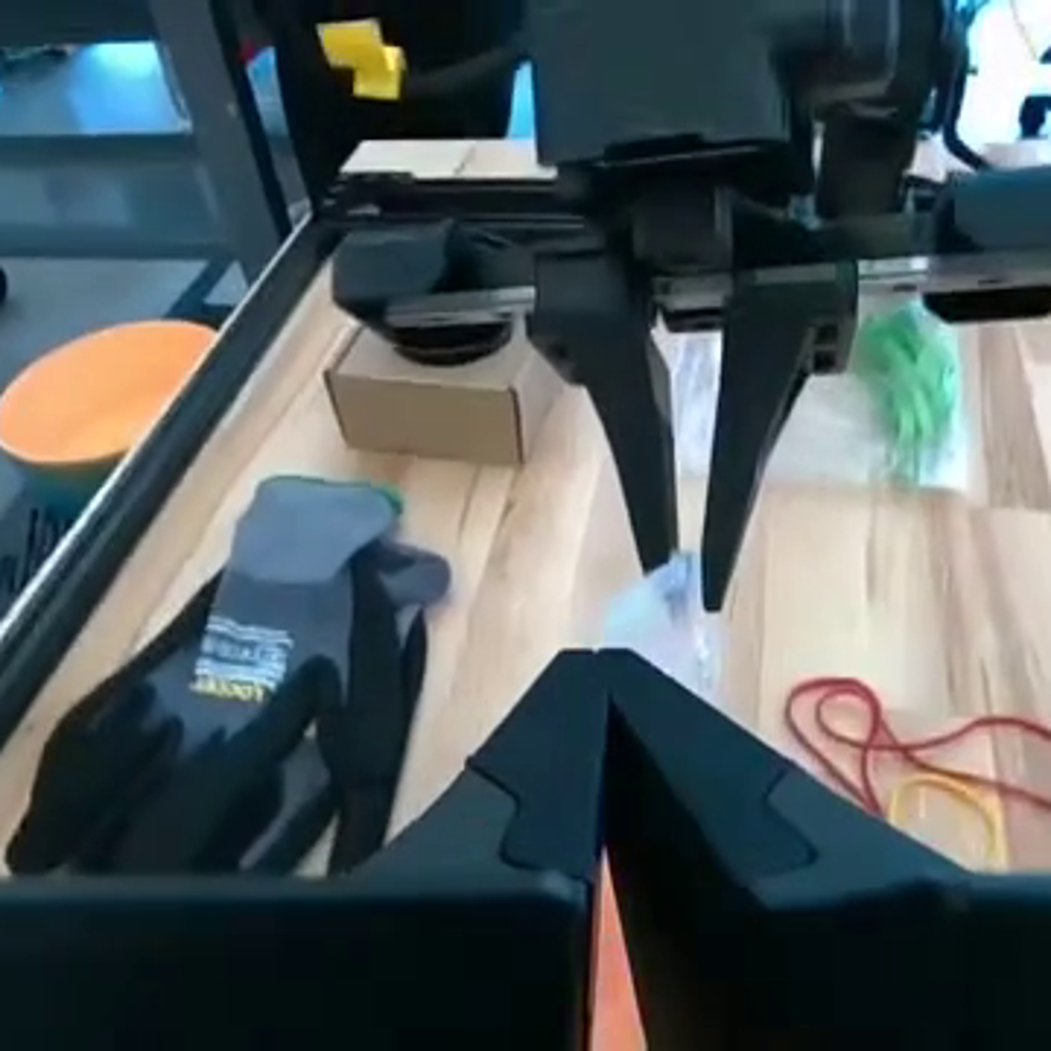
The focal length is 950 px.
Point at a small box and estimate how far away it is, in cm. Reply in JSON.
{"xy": [427, 407], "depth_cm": 49.1}
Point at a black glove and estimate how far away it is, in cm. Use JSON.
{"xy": [226, 696], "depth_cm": 39.7}
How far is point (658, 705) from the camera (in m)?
0.087
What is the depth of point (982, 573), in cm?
42.2
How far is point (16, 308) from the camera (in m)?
2.367
